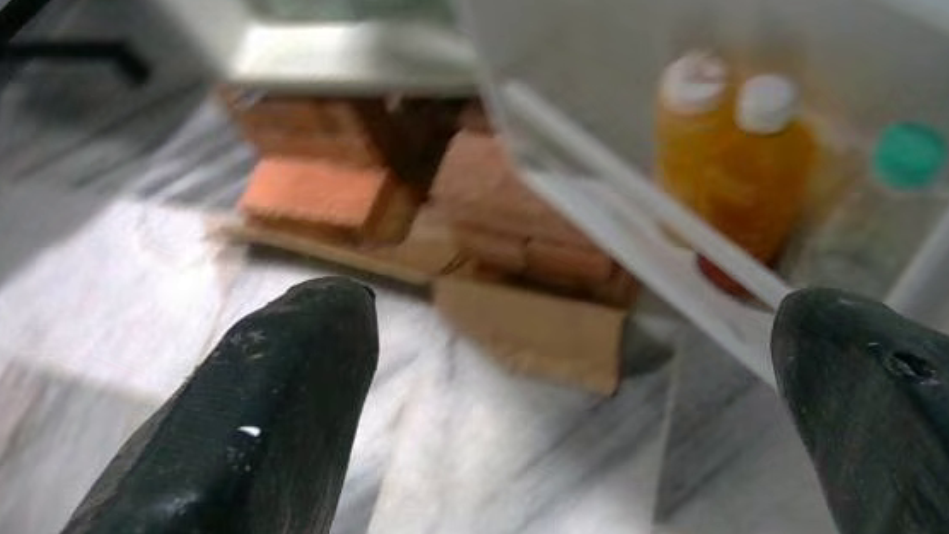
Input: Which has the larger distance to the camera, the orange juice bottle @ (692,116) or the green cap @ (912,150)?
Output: The orange juice bottle.
